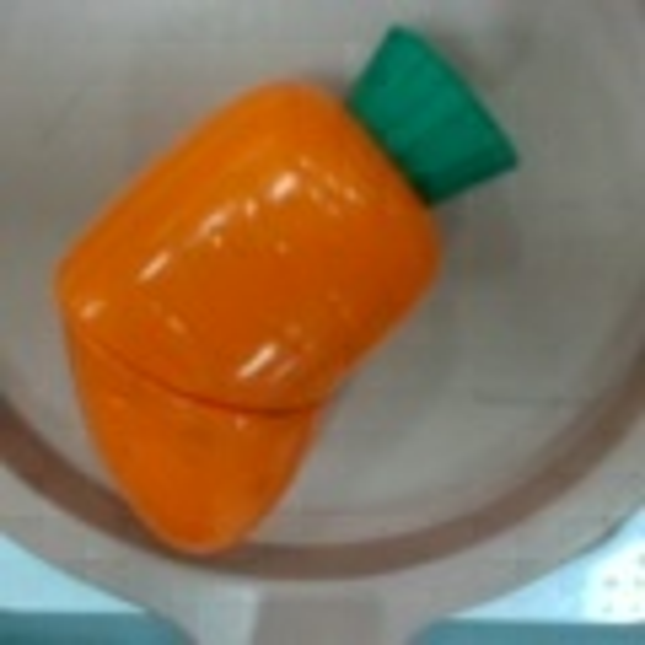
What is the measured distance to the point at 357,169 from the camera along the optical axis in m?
0.09

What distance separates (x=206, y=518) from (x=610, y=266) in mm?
67

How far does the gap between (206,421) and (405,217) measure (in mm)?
35

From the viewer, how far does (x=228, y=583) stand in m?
0.13

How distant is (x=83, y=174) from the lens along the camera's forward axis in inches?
4.64

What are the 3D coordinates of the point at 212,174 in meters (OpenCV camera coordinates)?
(-0.016, -0.020, 0.094)

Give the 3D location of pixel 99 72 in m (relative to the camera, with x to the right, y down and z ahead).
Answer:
(-0.034, -0.038, 0.113)

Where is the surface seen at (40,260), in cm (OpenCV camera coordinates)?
(-4.6, -1.3, 12.3)

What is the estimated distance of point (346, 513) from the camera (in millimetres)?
135

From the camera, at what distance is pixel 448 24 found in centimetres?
10.7

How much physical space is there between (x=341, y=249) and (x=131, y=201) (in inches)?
1.07

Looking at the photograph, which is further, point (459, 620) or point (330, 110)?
point (459, 620)

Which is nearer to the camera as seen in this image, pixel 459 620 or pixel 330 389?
pixel 330 389

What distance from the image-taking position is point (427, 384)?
0.418 ft

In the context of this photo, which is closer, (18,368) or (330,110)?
(330,110)

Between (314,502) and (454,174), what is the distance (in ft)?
0.21

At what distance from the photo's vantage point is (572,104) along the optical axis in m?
0.11

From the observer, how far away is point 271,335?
9.6cm

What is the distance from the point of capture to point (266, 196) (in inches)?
3.61

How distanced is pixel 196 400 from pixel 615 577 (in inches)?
3.62
